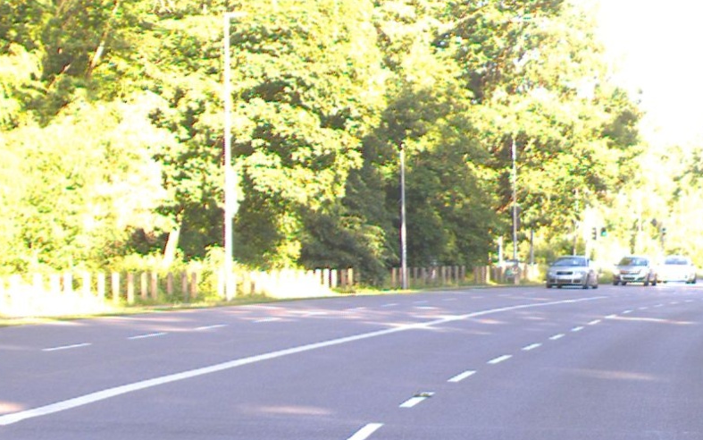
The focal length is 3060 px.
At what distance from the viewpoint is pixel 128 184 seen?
78823 mm

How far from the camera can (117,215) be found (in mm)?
78358

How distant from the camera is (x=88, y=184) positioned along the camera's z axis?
7859cm

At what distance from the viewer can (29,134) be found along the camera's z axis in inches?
2793
